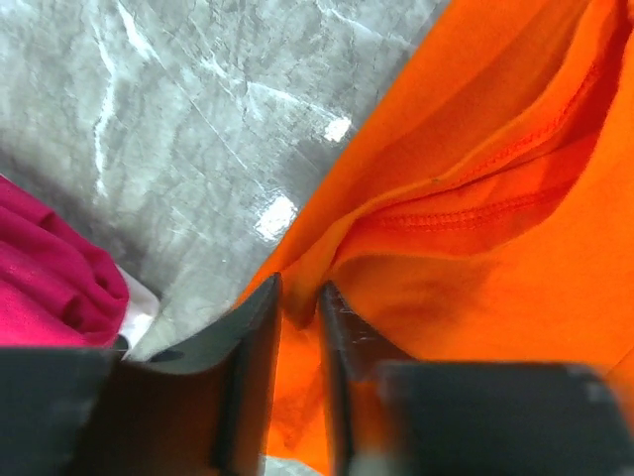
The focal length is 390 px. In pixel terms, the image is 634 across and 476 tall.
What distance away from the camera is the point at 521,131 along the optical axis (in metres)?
0.13

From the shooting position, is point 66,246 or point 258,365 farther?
point 66,246

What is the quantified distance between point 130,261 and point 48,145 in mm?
62

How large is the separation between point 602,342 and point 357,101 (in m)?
0.13

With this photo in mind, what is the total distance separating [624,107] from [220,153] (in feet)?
0.47

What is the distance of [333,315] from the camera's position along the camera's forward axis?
104 mm

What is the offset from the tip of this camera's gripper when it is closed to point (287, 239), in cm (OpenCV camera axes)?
(-0.5, -1.8, 0.9)

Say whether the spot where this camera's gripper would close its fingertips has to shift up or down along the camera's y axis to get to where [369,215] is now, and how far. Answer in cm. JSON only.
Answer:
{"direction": "up", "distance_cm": 2.7}

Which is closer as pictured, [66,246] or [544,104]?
[544,104]

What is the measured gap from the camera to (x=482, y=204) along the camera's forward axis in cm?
14.2

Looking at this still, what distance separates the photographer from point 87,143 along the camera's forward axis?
16.6 centimetres

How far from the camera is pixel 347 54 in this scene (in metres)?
0.14

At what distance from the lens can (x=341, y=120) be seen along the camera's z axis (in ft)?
0.49

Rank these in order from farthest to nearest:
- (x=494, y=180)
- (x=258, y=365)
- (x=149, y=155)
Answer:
(x=149, y=155)
(x=494, y=180)
(x=258, y=365)

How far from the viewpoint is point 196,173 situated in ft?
0.54

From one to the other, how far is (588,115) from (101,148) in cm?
18.7

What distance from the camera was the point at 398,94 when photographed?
13.9 centimetres

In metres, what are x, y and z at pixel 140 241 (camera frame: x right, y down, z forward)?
(-0.081, 0.000, 0.178)

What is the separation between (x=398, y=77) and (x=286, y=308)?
0.10m

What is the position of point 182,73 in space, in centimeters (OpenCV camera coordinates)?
(-5.2, -6.6, 15.2)

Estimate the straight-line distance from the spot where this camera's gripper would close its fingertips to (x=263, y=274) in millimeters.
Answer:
24

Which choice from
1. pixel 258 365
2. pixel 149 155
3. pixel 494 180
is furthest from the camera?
pixel 149 155

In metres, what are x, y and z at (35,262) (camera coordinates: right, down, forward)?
(-0.104, 0.008, 0.142)

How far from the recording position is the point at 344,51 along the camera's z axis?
5.59 inches

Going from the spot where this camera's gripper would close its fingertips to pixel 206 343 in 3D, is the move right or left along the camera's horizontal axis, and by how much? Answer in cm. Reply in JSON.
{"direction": "left", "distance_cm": 1.8}

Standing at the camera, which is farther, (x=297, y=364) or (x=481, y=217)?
(x=297, y=364)
